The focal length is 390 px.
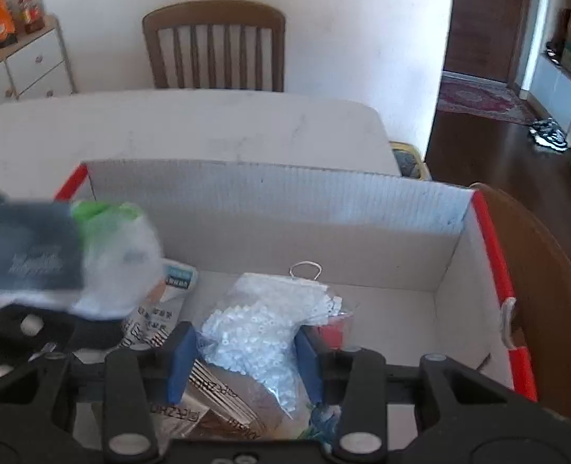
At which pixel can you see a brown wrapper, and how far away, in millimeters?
[224,407], 202 millimeters

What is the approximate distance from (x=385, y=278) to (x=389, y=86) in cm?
105.3

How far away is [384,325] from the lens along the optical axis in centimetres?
28.7

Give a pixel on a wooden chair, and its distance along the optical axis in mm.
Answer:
(208, 44), 1106 mm

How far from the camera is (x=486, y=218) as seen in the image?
21.8 centimetres

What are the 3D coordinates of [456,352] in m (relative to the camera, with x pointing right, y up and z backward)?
(0.114, -0.078, -0.233)

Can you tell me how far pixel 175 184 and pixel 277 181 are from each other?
0.234 ft

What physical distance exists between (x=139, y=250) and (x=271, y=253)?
16.2 centimetres

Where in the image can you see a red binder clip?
[329, 328]

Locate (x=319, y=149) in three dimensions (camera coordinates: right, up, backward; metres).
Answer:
(0.042, 0.098, -0.462)

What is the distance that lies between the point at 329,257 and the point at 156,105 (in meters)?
0.404

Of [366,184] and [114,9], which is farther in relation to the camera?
[114,9]

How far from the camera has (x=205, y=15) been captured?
1.010 m

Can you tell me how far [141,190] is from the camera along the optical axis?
0.270 m

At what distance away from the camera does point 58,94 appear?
1.164 m

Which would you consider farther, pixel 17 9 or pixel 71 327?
pixel 17 9

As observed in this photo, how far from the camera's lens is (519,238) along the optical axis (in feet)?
1.099

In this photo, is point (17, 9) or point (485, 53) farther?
point (485, 53)

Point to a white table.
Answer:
(203, 123)

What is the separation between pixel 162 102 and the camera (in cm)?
55.7

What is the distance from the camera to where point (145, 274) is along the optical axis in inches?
5.78
